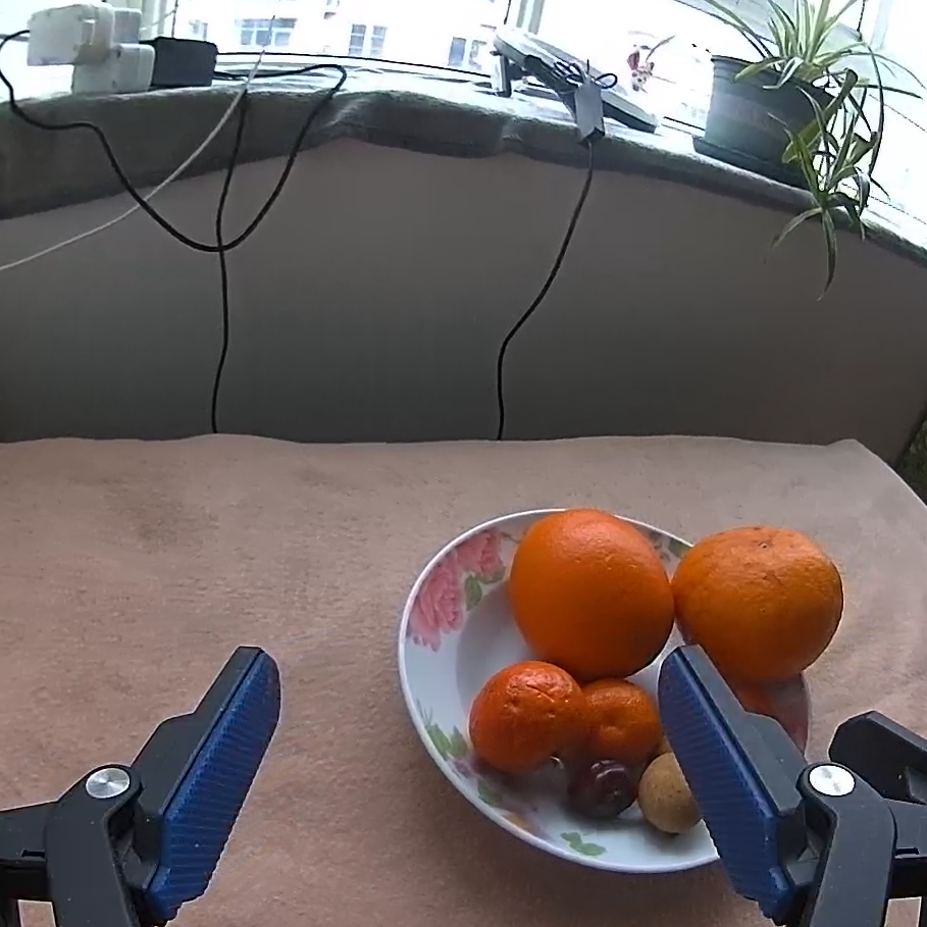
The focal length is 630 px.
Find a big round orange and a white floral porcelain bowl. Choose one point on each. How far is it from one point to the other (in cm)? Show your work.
Big round orange: at (588, 591), depth ~ 22.8 cm
White floral porcelain bowl: at (441, 617), depth ~ 25.0 cm
Gap in the image plane ~ 5.8 cm
Depth gap = 25.0 - 22.8 = 2.2 cm
Total distance = sqrt(gap in the image plane**2 + depth gap**2) = sqrt(5.8**2 + 2.2**2) = 6.2 cm
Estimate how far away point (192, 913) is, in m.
0.15
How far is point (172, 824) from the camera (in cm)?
6.5
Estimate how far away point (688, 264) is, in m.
0.51
